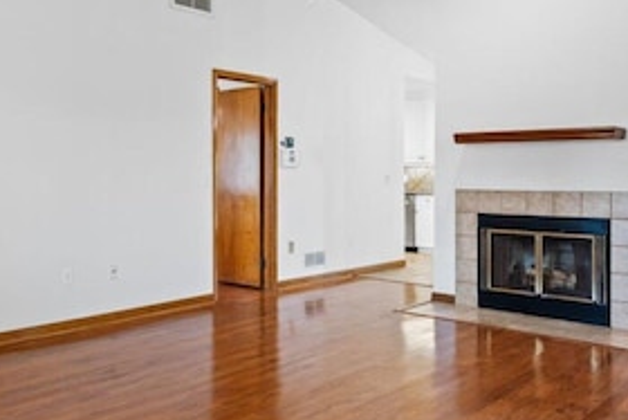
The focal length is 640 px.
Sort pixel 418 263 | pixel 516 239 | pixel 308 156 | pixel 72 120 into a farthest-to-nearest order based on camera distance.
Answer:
pixel 418 263 → pixel 308 156 → pixel 516 239 → pixel 72 120

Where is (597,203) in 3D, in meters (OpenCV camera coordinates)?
(2.13, -0.06, 5.36)

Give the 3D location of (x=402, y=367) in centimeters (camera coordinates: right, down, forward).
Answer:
(51, 97, 416)

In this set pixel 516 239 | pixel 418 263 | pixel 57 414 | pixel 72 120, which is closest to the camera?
pixel 57 414

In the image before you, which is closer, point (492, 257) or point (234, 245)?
point (492, 257)

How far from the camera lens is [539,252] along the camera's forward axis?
18.4ft

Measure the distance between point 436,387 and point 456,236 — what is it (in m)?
2.38

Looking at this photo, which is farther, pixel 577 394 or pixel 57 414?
pixel 577 394

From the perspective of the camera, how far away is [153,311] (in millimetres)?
5369

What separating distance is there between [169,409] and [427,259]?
6528mm

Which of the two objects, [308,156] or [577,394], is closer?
[577,394]

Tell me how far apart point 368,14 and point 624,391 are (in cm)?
511

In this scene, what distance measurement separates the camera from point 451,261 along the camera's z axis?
607 centimetres

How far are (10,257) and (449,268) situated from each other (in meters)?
3.80

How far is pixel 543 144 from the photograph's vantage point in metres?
5.56

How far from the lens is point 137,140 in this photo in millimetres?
5213

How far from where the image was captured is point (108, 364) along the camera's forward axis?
13.0 feet

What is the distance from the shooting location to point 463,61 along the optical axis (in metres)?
5.95

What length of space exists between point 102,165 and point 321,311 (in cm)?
229

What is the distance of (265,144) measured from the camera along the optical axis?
6612 millimetres

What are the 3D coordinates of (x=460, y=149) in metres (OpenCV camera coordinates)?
(1.26, -0.55, 6.02)

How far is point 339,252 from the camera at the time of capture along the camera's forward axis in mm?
7455

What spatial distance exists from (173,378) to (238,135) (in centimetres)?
363
